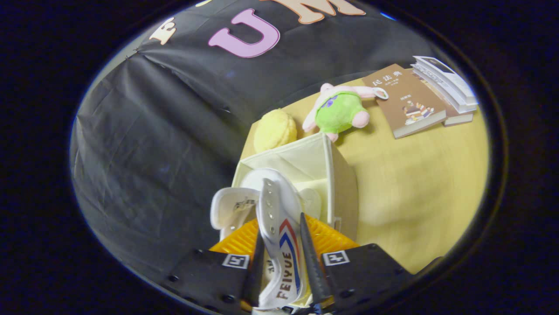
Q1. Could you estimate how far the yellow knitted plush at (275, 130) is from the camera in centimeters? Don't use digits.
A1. forty-three centimetres

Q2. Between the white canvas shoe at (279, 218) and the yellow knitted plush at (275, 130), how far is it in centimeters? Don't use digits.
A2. thirty-five centimetres

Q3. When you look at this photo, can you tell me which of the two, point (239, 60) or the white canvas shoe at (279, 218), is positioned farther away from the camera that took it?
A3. point (239, 60)

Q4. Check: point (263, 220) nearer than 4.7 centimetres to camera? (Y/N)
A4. N

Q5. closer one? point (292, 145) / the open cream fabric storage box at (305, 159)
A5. point (292, 145)

